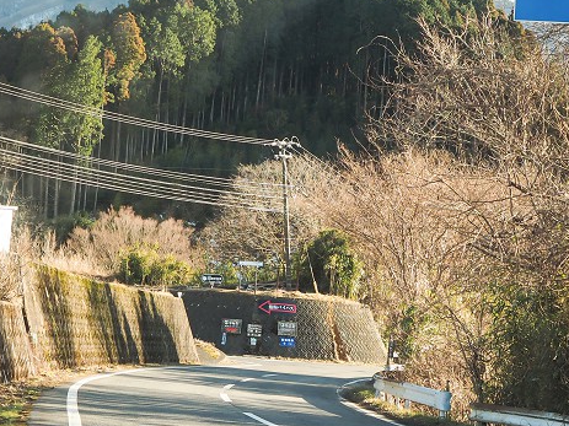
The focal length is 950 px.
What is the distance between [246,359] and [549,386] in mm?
38953

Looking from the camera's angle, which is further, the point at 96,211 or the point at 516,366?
the point at 96,211

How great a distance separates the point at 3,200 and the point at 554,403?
4913 cm

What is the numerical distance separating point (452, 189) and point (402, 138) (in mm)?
4833

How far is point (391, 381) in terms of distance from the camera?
77.5 feet

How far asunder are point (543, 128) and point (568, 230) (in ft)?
8.67

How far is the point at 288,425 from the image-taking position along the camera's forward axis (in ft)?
49.2

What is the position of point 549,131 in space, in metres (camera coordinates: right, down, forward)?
(4.46, -1.36, 16.11)

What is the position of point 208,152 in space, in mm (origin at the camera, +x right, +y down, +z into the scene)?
(-6348, -5015, 79038)

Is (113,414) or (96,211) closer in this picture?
(113,414)

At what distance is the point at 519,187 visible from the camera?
14.0m

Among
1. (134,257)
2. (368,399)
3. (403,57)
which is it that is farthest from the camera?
(134,257)

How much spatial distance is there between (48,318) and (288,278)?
33.9 meters

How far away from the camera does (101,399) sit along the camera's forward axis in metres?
17.2

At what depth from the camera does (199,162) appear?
253 feet

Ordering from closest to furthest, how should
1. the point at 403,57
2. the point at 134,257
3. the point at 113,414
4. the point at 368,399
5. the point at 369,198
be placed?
the point at 113,414, the point at 403,57, the point at 368,399, the point at 369,198, the point at 134,257

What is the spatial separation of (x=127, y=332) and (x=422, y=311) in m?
15.2

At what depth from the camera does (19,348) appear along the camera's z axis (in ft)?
68.9

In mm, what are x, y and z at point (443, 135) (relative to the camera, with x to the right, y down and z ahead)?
(2839, -1389, 17135)

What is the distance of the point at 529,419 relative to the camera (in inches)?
623

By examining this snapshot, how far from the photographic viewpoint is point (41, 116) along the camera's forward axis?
69.8 m

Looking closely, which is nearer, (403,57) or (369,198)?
(403,57)

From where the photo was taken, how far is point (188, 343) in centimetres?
4622
